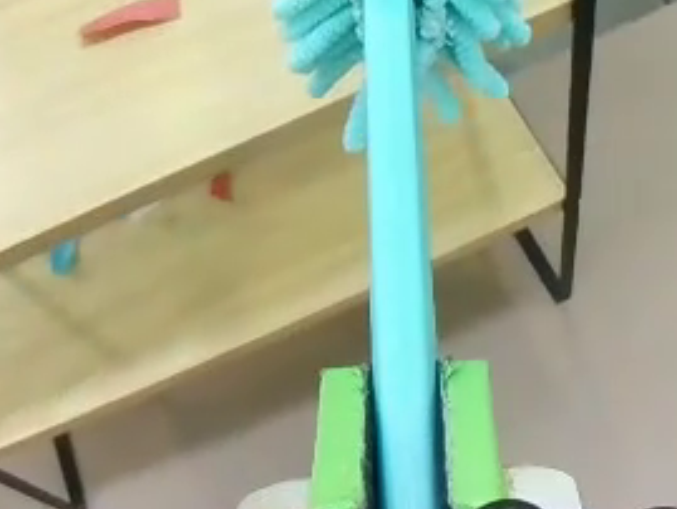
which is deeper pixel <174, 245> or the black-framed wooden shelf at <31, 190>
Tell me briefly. Pixel <174, 245> is the farther one.
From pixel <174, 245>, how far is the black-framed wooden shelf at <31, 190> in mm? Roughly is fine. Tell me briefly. ~191 millimetres
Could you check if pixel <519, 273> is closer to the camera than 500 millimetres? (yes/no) No.
